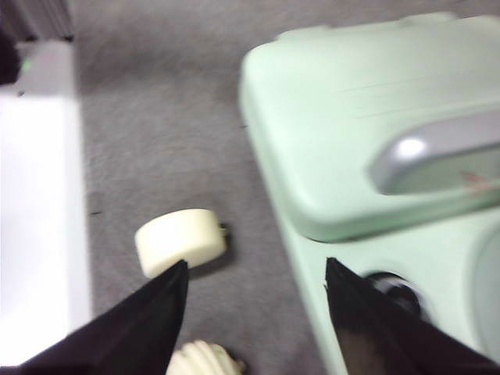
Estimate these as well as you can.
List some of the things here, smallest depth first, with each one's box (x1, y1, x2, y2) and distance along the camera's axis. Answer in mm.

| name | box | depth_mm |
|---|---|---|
| mint green toy case | [240, 13, 500, 374] | 252 |
| cream plastic block | [135, 209, 226, 278] | 258 |

